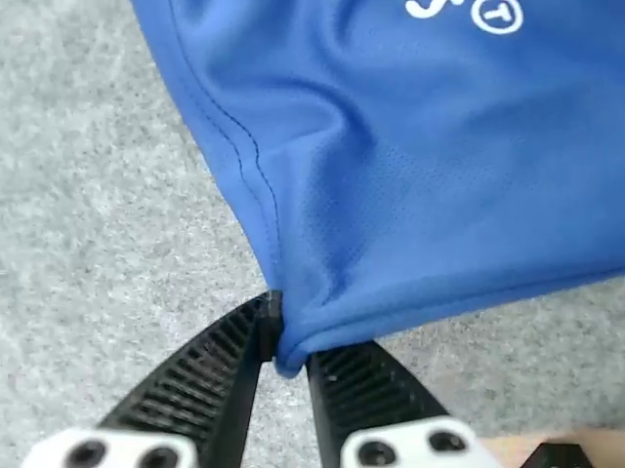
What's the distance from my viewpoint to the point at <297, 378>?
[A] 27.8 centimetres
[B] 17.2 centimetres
B
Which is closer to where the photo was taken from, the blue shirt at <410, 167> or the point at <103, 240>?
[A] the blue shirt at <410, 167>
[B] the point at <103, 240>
A
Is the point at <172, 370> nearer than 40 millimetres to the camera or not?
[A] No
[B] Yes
A
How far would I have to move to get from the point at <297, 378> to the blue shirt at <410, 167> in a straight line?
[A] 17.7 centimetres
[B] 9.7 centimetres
B
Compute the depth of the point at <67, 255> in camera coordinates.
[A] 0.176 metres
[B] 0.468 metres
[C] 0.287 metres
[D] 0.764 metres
A
